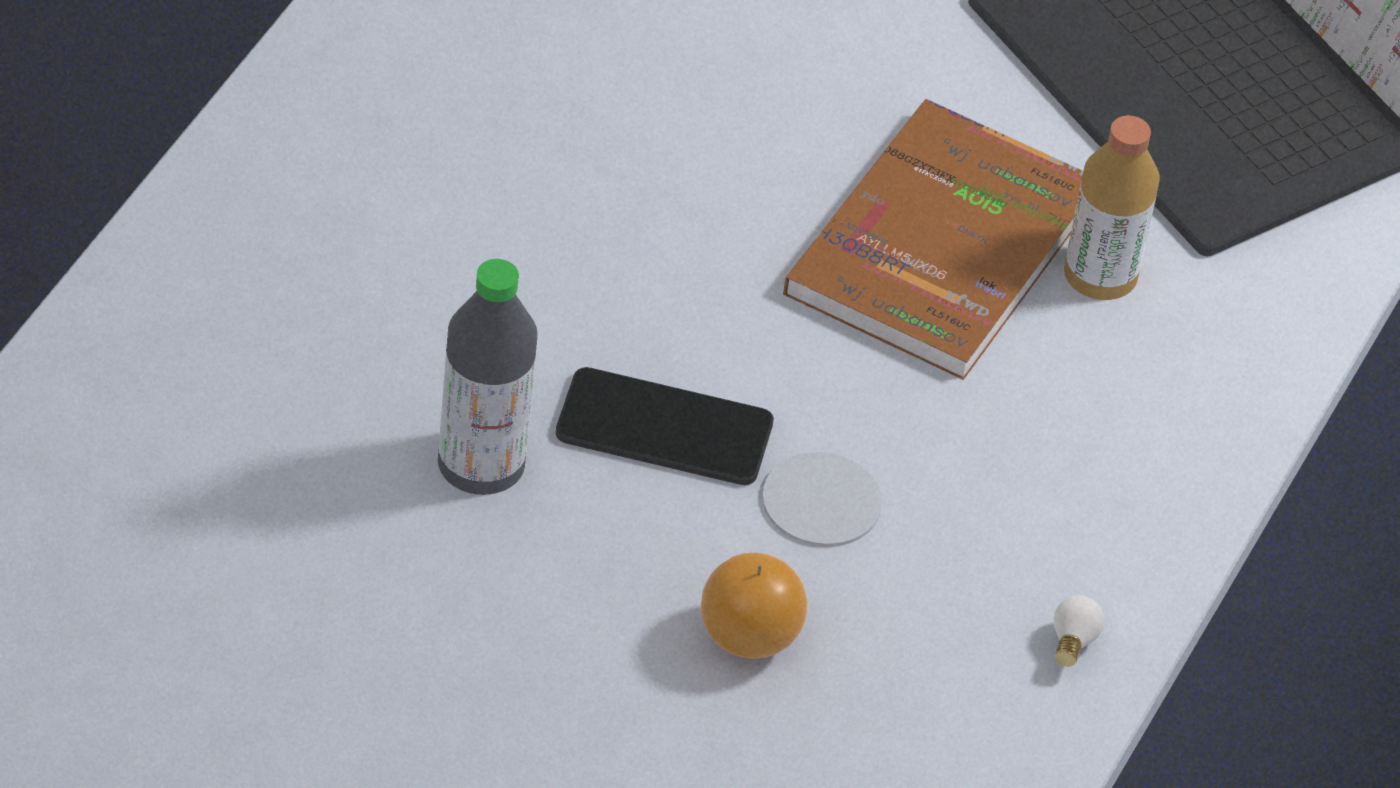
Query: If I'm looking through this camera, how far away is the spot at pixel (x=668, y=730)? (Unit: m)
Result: I'd say 3.87 meters.
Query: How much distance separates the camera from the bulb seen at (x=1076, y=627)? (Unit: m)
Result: I'd say 3.93 meters.
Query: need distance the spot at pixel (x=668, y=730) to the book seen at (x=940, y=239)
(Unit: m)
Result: roughly 0.52 meters
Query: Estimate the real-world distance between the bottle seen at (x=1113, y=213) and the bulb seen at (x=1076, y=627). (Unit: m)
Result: 0.36 meters or so.
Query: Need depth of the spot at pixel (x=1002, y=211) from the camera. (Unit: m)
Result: Estimated at 4.21 meters.
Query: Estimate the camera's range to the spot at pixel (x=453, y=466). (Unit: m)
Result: That's 3.99 meters.
